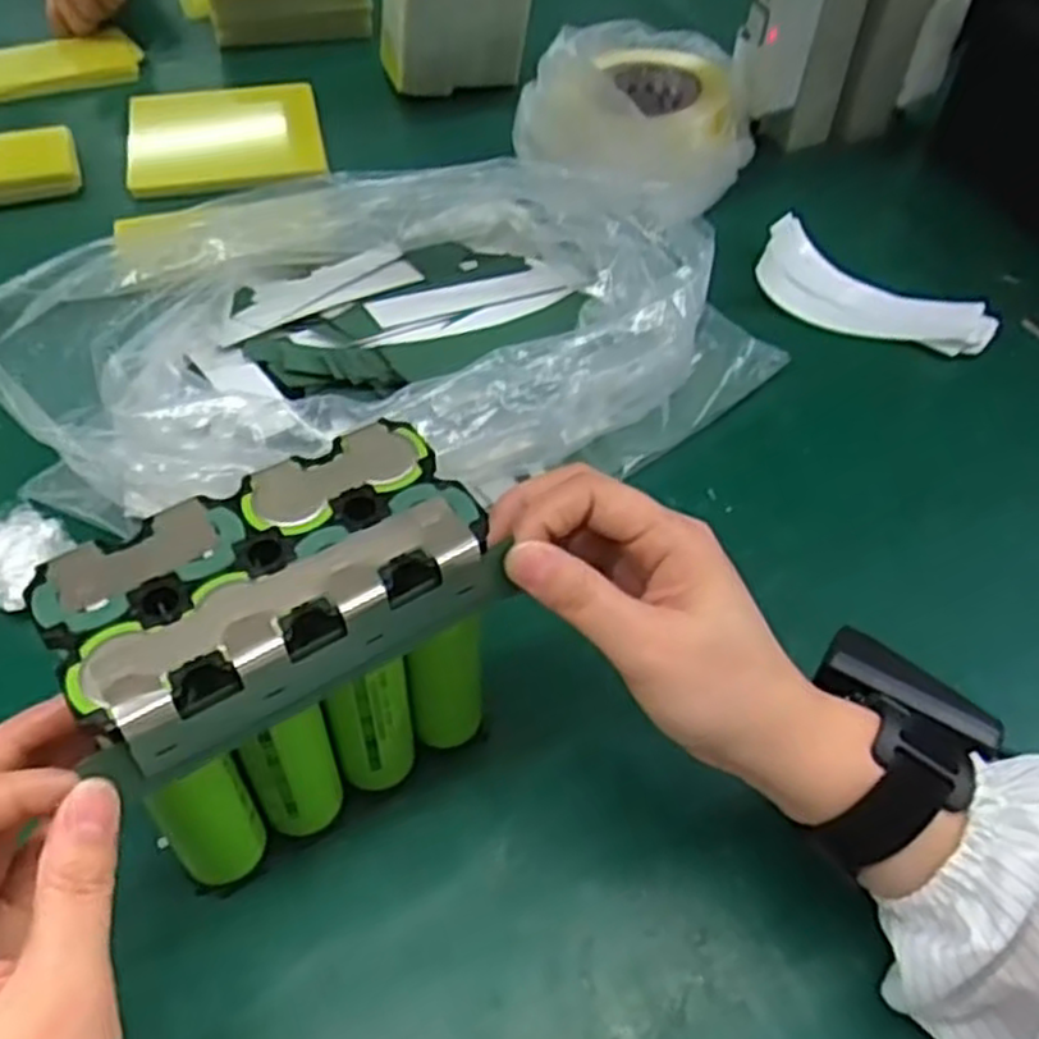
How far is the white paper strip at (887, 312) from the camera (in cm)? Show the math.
Edge pixels: (763, 250), (980, 353)
Physical size ≈ 15.4 cm
Apparent size = √((980 - 763)² + (353 - 250)²) = 240 px
Focal length ≈ 930 px
Depth = focal length × physical size / apparent size = 930 × 15.4 / 240 = 59.7 cm
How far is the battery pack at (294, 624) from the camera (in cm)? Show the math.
Edge pixels: (61, 689), (485, 511)
Physical size ≈ 17.2 cm
Apparent size = √((485 - 61)² + (689 - 511)²) = 460 px
Depth = focal length × physical size / apparent size = 930 × 17.2 / 460 = 34.8 cm
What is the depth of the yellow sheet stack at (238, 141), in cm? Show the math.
Edge pixels: (126, 150), (322, 133)
Physical size ≈ 15.4 cm
Apparent size = √((322 - 126)² + (150 - 133)²) = 197 px
Depth = focal length × physical size / apparent size = 930 × 15.4 / 197 = 72.7 cm
